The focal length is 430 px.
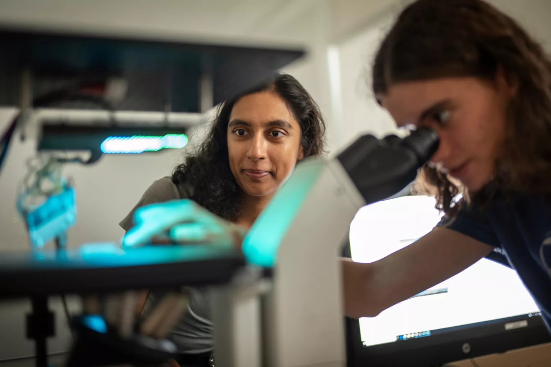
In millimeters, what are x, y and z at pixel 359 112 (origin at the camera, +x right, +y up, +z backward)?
(419, 353, -2125)

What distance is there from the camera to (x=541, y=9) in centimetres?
189

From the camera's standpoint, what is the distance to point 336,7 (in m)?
2.24

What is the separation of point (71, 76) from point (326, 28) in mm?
1952

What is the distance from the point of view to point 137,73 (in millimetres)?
522

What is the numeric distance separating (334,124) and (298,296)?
69.6 inches

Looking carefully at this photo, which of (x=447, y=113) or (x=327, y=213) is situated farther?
(x=447, y=113)

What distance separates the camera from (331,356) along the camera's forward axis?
47 cm

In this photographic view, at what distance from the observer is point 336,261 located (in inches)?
18.7

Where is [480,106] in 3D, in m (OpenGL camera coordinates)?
(0.31, 0.12, -0.65)

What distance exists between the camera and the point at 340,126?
2.14 meters

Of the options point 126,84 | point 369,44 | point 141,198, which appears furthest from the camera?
point 369,44

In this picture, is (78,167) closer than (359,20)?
Yes

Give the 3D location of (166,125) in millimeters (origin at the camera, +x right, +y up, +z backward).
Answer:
(-143, 76, -561)

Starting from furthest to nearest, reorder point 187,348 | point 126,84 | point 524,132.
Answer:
point 187,348 > point 524,132 > point 126,84

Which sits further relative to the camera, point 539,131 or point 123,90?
point 539,131

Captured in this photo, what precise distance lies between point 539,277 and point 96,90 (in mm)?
807

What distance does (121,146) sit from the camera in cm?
56

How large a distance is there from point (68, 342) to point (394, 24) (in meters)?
0.67

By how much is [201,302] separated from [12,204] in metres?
0.77

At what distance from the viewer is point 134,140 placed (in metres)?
0.56

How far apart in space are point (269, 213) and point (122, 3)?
1746mm

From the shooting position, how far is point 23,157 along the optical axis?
3.65 ft
